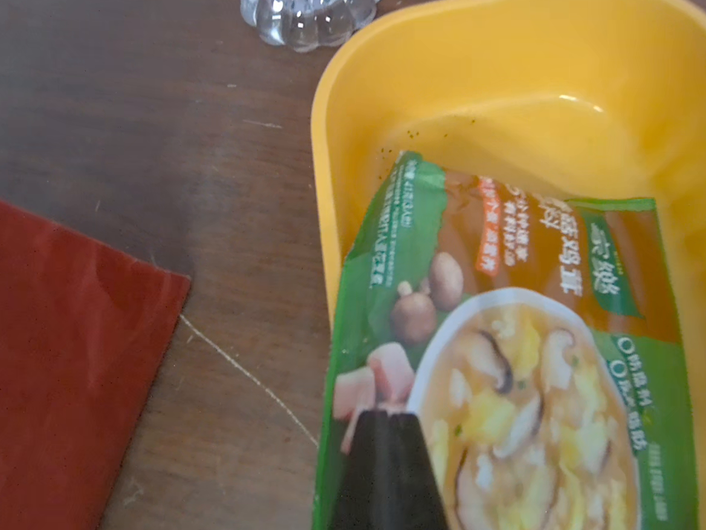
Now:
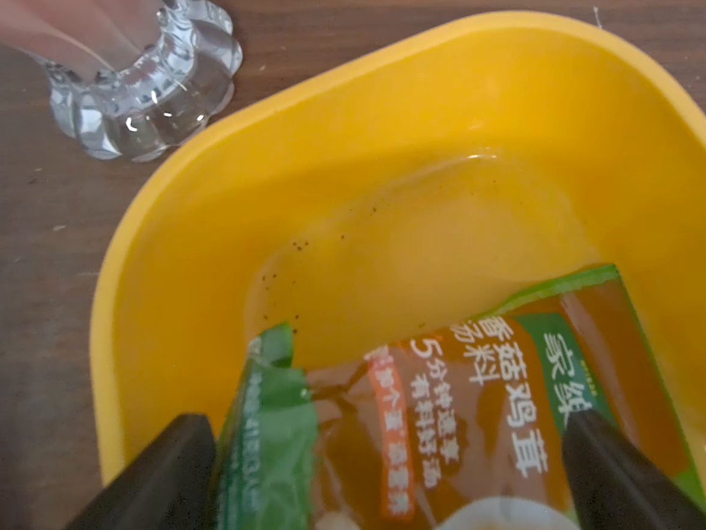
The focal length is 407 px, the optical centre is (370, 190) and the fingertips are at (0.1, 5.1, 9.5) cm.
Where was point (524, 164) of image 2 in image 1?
[601, 110]
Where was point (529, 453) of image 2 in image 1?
[570, 281]
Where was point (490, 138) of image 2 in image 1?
[578, 84]
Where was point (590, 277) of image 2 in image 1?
[632, 204]
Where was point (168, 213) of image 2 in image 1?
[359, 64]
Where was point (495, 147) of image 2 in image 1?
[582, 91]
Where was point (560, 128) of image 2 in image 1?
[637, 84]
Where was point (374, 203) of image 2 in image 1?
[477, 115]
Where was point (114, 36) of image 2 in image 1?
out of view
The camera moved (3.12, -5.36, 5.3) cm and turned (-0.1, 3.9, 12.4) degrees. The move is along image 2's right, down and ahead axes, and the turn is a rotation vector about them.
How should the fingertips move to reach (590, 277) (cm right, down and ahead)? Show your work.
Same point in image 1: (632, 204)
Lens distortion: small
Corrected for the turn = (632, 204) rotated by (0.1, -3.9, -12.4) degrees = (592, 151)
Disparity in y = 151 - 277 = -126 px
Pixels from centre = 151 - 190 = -39 px
Depth = (focal length · move down - pixels from centre · move ahead) / disparity = (407 · (-5.36) - (-39) · 5.3) / (-126) = (-2181.52 - (-206.7)) / (-126) = -1974.82 / (-126) = 15.7 cm
Right of the camera ≈ 8.5 cm
Down from the camera ≈ 3.1 cm
From the fingertips = (right, down, depth) - fingertips = (8.5, 3.1, 15.7) - (0.1, 5.1, 9.5) = (8.4, -2.0, 6.2) cm
Would closing now pinch that exact spot? no
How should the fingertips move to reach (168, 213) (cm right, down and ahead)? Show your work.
Same point in image 1: (359, 64)
Lens distortion: small, but non-square pixels can throw off triangulation
Depth by eye ≈ 12.3 cm
Right of the camera = (x - centre x) · depth / focal length = (168 - 370) · 12.3 / 407 = -6.1 cm
Down from the camera = (y - centre y) · depth / focal length = (213 - 190) · 12.3 / 407 = 0.7 cm
From the fingertips = (right, down, depth) - fingertips = (-6.1, 0.7, 12.3) - (0.1, 5.1, 9.5) = (-6.2, -4.4, 2.8) cm
Would closing now pinch that exact spot? no
